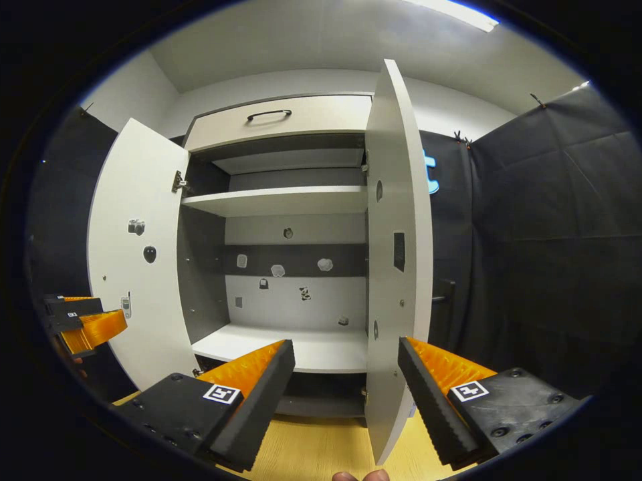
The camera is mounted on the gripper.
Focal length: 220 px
Operator: Point to the cabinet, then give the depth in m.
Robot: (x=289, y=254), 0.728 m
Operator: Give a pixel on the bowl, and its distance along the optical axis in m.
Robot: I don't see a bowl.
